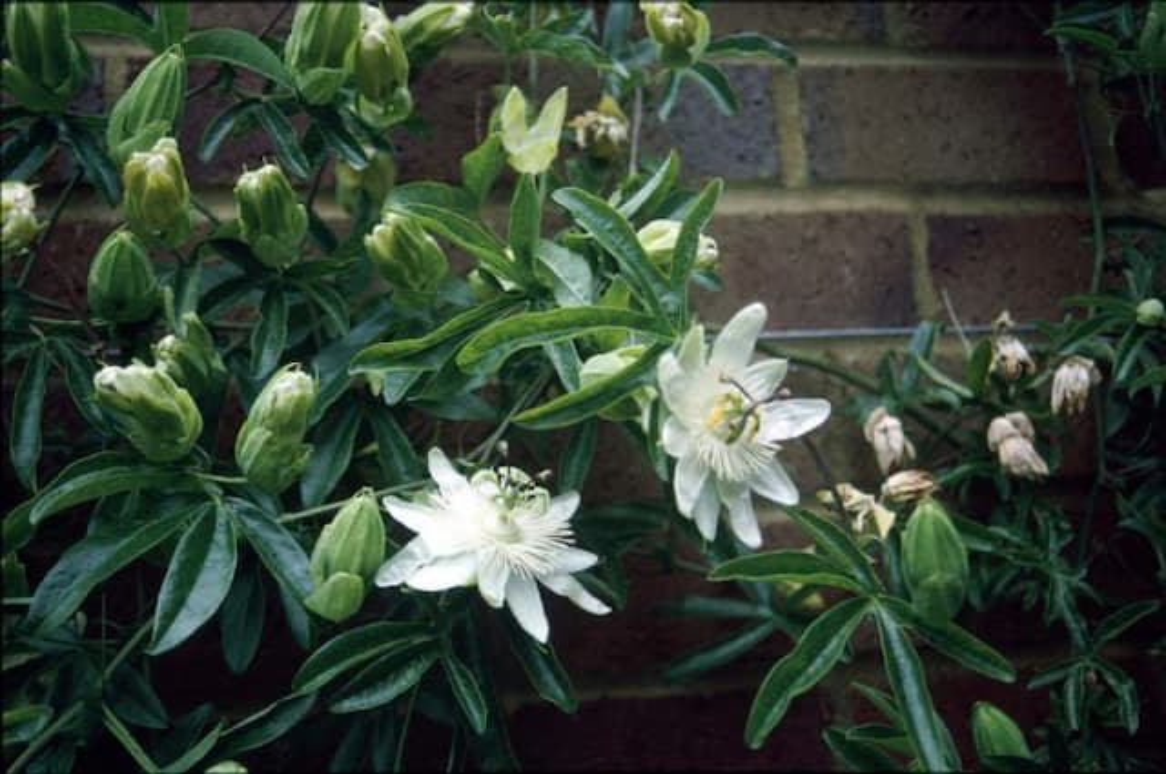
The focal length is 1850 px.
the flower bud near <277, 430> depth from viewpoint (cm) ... 73.8
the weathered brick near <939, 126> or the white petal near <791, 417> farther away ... weathered brick
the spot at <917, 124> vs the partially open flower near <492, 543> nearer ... partially open flower near <492, 543>
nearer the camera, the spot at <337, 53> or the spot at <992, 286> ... spot at <337, 53>
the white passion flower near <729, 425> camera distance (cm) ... 72.8
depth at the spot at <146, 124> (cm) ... 75.4
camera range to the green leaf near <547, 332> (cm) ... 72.2
